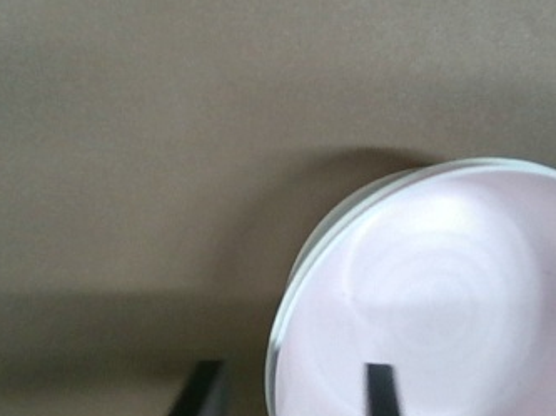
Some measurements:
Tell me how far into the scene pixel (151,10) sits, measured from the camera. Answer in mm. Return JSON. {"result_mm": 191}
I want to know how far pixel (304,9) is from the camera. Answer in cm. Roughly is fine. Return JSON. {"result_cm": 20}
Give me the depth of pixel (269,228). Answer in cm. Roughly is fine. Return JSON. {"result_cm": 21}
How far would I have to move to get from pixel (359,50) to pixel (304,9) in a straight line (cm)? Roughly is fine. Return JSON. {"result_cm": 2}
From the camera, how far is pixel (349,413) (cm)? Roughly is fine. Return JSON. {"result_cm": 22}
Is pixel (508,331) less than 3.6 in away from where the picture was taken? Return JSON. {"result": false}
